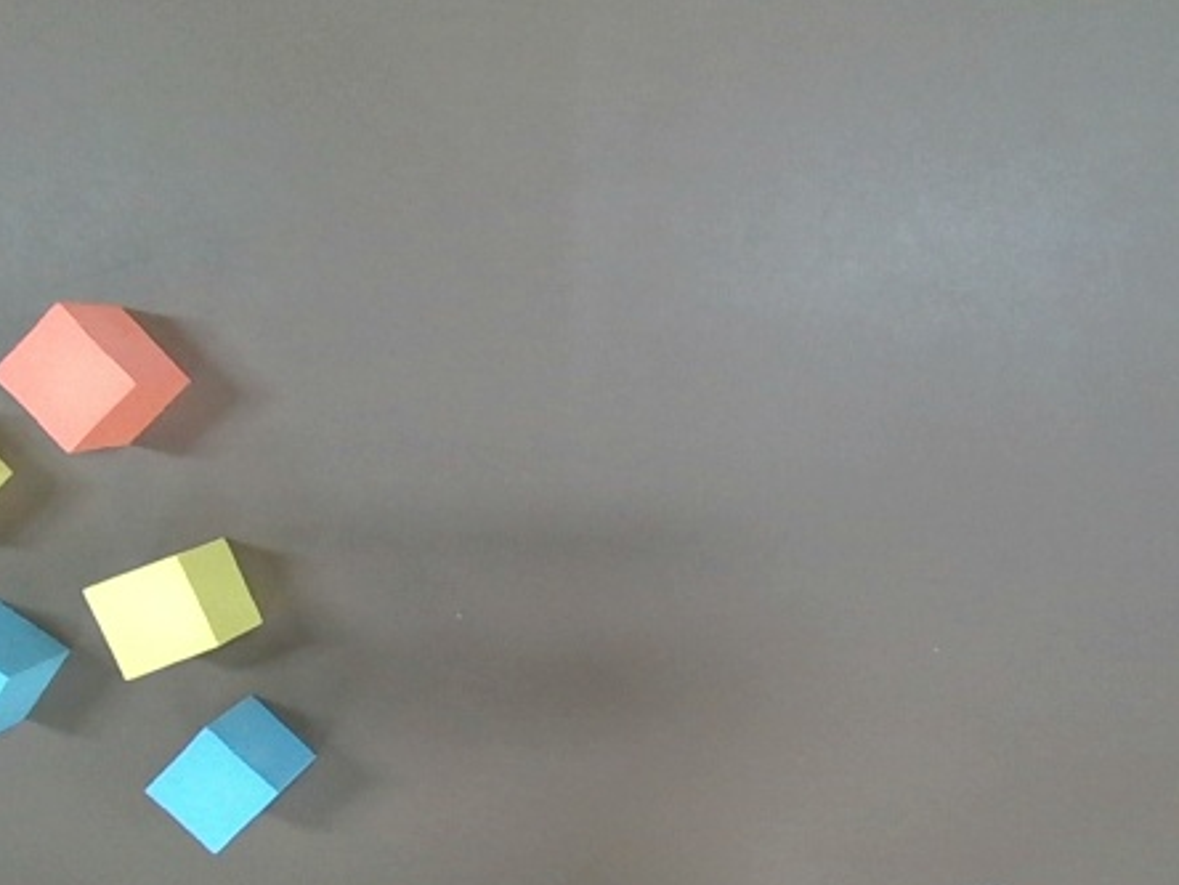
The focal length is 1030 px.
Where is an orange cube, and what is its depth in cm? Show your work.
Pixel: (88, 373)
Edge pixels: (42, 424), (140, 326)
Apparent size = √((140 - 42)² + (424 - 326)²) = 139 px
Real size ≈ 7.8 cm
Depth = focal length × real size / apparent size = 1030 × 7.8 / 139 = 57.8 cm
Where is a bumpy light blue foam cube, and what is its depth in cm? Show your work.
Pixel: (248, 756)
Edge pixels: (195, 737), (264, 807)
Apparent size = √((264 - 195)² + (807 - 737)²) = 98 px
Real size ≈ 5.9 cm
Depth = focal length × real size / apparent size = 1030 × 5.9 / 98 = 62.0 cm
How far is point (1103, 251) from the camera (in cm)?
61.0
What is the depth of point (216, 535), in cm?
65.7
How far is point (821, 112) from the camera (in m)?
0.601
